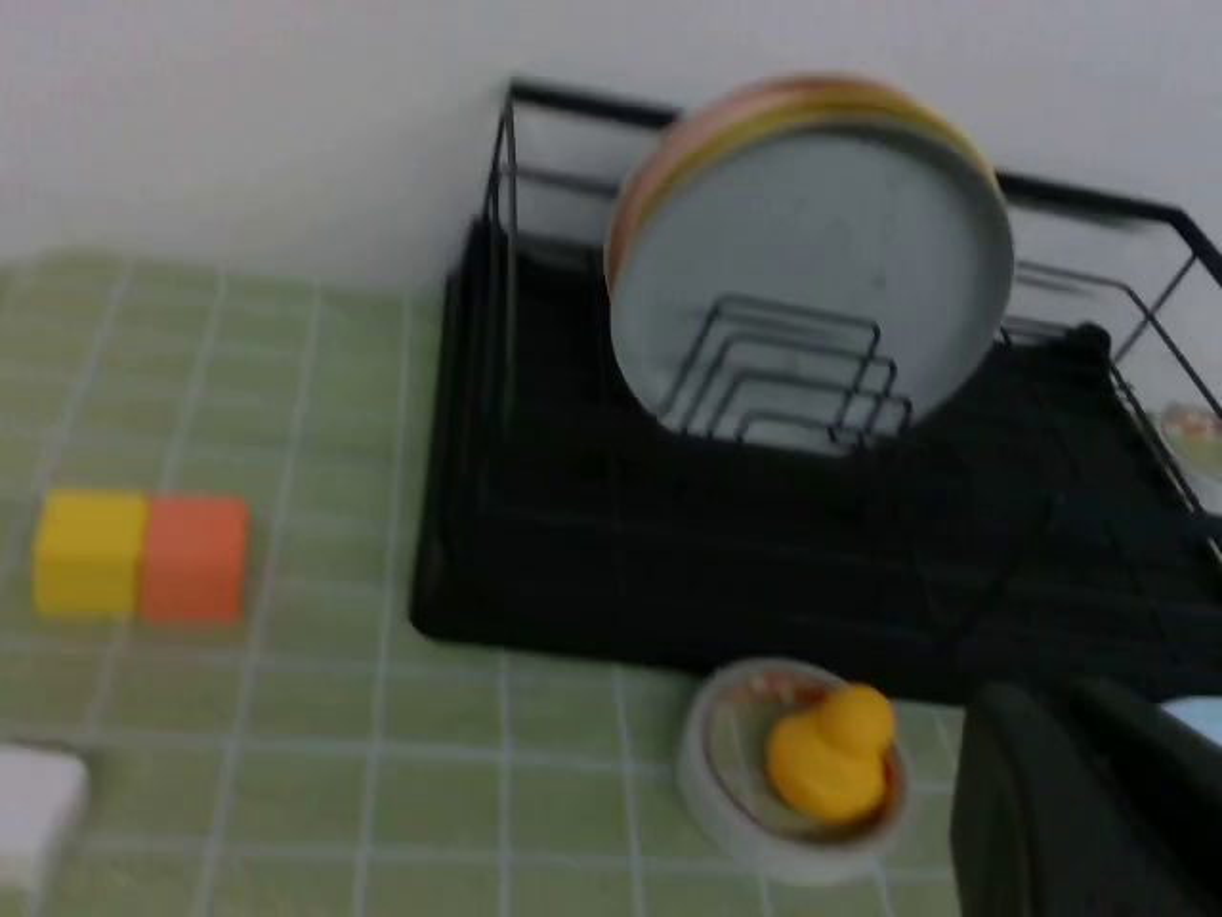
[request] I'm wondering whether the yellow duck at (831, 753) is less wide than 0.12 metres.
[a] Yes
[b] No
[reply] a
[request] What's the z-distance of the grey plate at (812, 287) from the camera?
[a] 0.385 metres
[b] 0.816 metres
[c] 0.561 metres
[d] 1.187 metres
[reply] c
